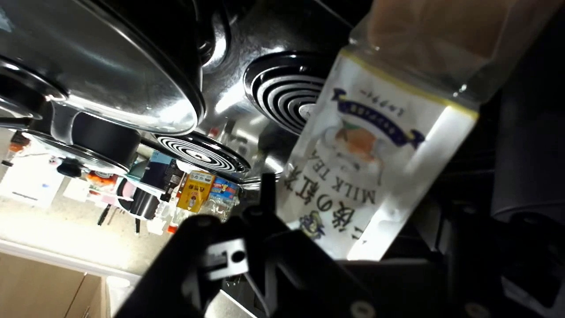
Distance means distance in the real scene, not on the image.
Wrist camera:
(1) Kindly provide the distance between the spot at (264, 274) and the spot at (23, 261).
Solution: That's roughly 1790 millimetres.
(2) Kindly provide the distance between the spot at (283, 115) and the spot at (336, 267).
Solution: That's roughly 303 millimetres.
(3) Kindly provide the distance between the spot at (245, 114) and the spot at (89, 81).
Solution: That's roughly 223 millimetres.
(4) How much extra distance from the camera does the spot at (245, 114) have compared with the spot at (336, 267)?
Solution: Something like 357 millimetres.
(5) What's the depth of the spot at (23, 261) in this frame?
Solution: Roughly 1425 millimetres.
